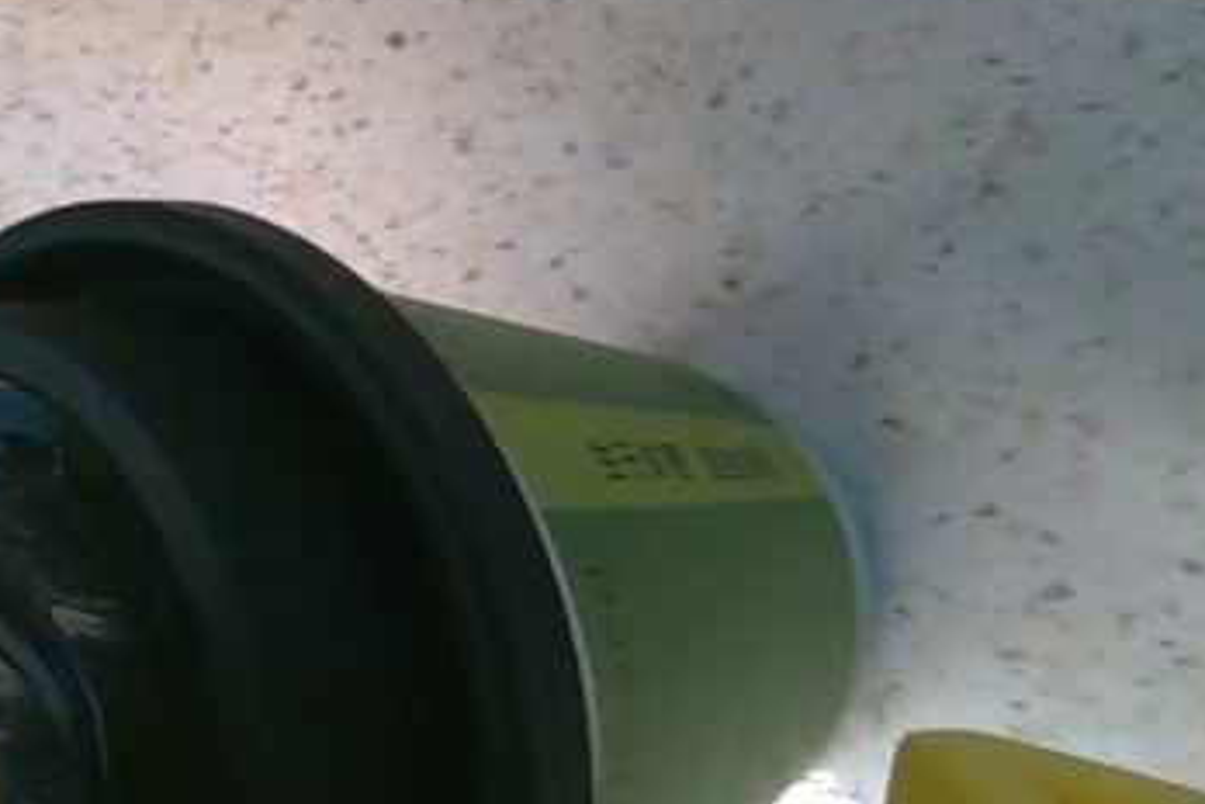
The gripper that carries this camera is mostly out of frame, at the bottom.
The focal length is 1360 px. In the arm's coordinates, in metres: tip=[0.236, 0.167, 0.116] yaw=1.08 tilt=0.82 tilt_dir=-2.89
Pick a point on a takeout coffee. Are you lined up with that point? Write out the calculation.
Takeout coffee: pixel (656, 525)
Going straight down, the gripper lands at: (437, 798)
Gap right in the picture ≈ 0.001 m
Gap up in the picture ≈ 0.017 m
Picture right, in the arm's axes = (cos(yaw), sin(yaw)) = (cos(1.08), sin(1.08)) = (0.471, 0.882)
Picture up, in the arm's axes = (-sin(yaw), cos(yaw)) = (-0.882, 0.471)
Move = gap right * picture right + gap up * picture up = 0.001 * (0.471, 0.882) + 0.017 * (-0.882, 0.471) = (-0.015, 0.009) m
Target = tip + move = (0.236, 0.167) + (-0.015, 0.009) = (0.221, 0.176) m
Distance to move = sqrt((-0.015)^2 + 0.009^2) = 0.017 m
Lined up (within 0.02 m)? 0.017 < 0.02, so yes
